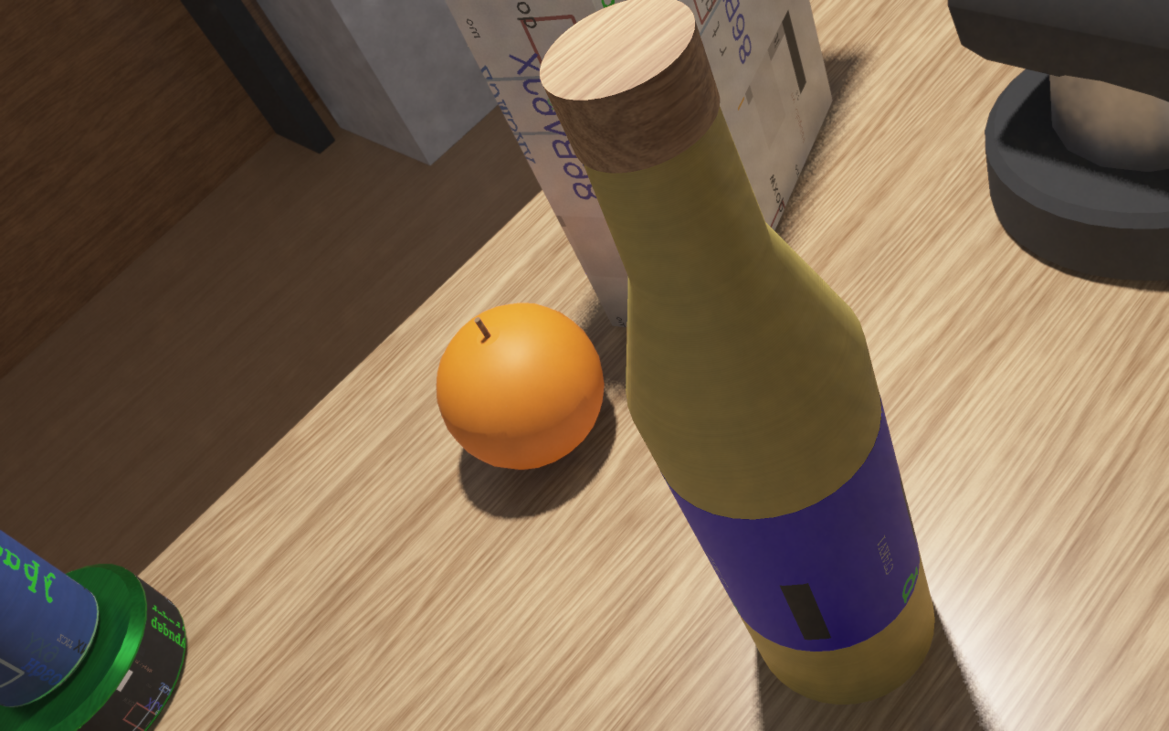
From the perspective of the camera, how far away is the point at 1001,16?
1.175 feet

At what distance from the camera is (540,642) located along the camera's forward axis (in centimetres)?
38.5

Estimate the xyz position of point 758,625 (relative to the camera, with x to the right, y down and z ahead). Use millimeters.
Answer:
(52, 77, 305)

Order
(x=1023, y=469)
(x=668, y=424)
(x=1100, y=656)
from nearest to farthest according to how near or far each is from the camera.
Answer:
(x=668, y=424) → (x=1100, y=656) → (x=1023, y=469)

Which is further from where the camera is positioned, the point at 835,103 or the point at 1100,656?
the point at 835,103

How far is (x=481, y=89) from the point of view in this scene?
96.05 inches

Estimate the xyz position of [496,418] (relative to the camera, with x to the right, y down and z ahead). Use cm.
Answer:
(-3.4, 2.0, 39.8)

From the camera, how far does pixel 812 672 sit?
0.316 meters

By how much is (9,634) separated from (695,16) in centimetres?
34.7

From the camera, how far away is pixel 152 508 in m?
2.004

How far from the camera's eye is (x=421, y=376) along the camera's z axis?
505mm

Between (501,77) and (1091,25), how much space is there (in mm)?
199

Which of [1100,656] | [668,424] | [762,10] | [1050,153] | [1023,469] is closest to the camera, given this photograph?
[668,424]

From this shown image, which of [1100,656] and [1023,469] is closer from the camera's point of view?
[1100,656]

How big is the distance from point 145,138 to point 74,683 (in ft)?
7.998

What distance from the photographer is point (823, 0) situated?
1.921ft

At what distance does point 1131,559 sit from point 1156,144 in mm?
150

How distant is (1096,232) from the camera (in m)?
0.379

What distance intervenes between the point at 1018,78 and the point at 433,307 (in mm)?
295

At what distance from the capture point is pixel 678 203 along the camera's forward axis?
19.6cm

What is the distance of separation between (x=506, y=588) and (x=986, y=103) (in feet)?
1.031

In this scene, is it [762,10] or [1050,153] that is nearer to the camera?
[1050,153]

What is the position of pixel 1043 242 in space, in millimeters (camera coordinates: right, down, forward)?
(180, -48, 403)
